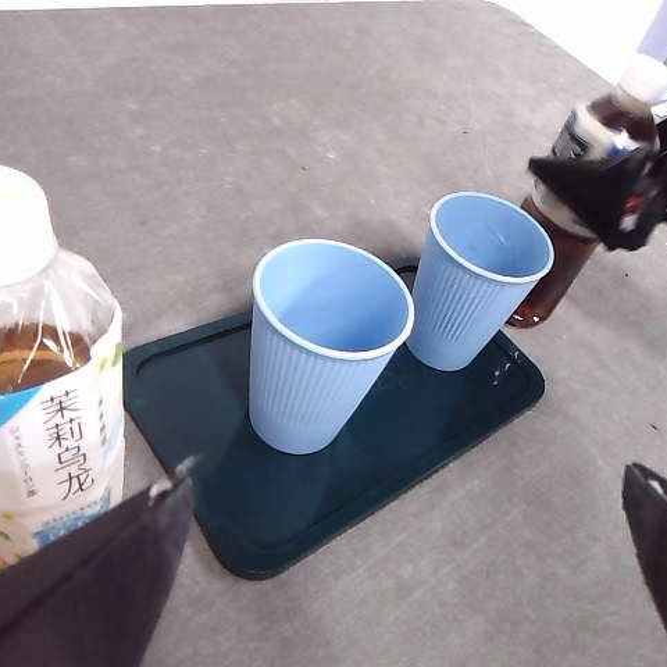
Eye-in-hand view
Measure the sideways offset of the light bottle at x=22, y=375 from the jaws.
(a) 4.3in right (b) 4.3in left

b

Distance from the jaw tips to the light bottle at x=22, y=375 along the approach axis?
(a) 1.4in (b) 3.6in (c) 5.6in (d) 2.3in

d

